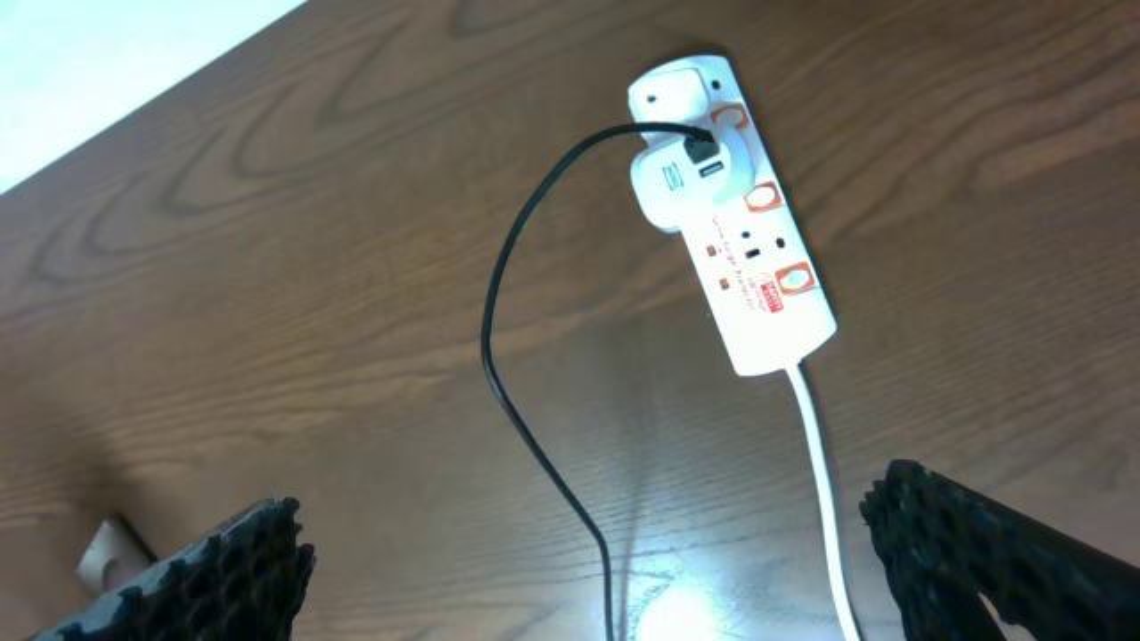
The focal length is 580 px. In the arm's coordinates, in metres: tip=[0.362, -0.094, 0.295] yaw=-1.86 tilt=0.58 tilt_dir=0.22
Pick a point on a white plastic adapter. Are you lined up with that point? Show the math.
White plastic adapter: at (706, 202)
Spot straight below the gripper: (707, 401)
Offset right in the image ≈ 0.005 m
Offset up in the image ≈ 0.118 m
Image right, in the arm's axes = (cos(yaw), sin(yaw)) = (cos(-1.86), sin(-1.86)) = (-0.285, -0.958)
Image up, in the arm's axes = (-sin(yaw), cos(yaw)) = (0.958, -0.285)
Move = offset right × image right + offset up × image up = 0.005 × (-0.285, -0.958) + 0.118 × (0.958, -0.285) = (0.112, -0.038) m
New position = tip + move = (0.362, -0.094) + (0.112, -0.038) = (0.474, -0.132) m
Length of the move = √(0.112² + (-0.038)²) = 0.118 m
Lined up (within 0.02 m)? 0.118 ≥ 0.02, so no
